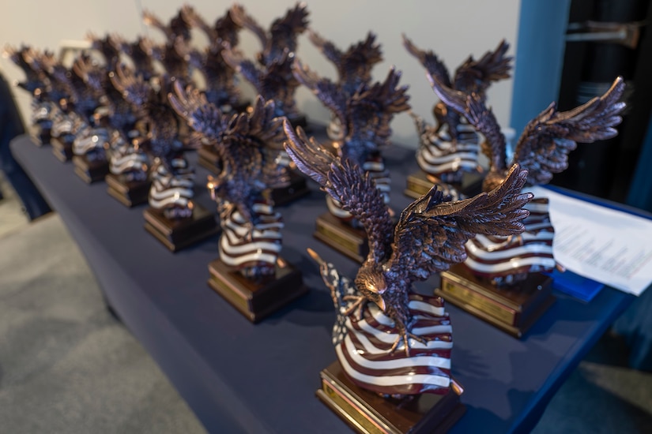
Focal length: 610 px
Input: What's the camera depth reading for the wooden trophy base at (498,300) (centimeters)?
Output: 63.1
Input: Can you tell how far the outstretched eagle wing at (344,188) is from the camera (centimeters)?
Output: 49.0
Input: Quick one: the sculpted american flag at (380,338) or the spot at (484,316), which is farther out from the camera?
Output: spot at (484,316)
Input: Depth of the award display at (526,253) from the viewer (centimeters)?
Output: 61.9
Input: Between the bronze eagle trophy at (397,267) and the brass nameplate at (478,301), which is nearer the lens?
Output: bronze eagle trophy
